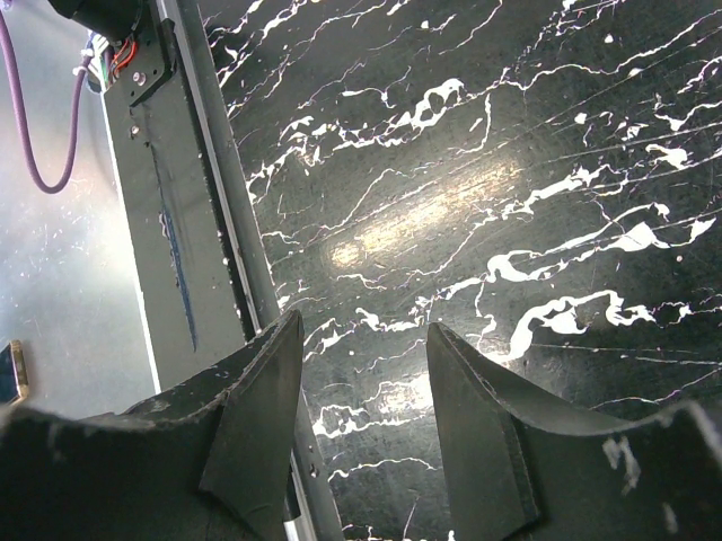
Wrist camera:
whether the spot at pixel (609, 45) is farther from the viewer than the spot at pixel (273, 389)
Reply YES or NO.
YES
At what distance from the camera does the spot at pixel (480, 484) appear (inches)? Number only.
3.2
what depth is the spot at pixel (204, 335) at
(in inches) Number only.
15.9
What depth does the camera see the spot at pixel (19, 168) at (inches)? Number only.
24.0
Could you estimate how far the spot at pixel (25, 508) is from the camera (inches)? Number only.
1.4
At what distance from the camera does the spot at pixel (222, 505) appear (inches)? Number only.
2.9
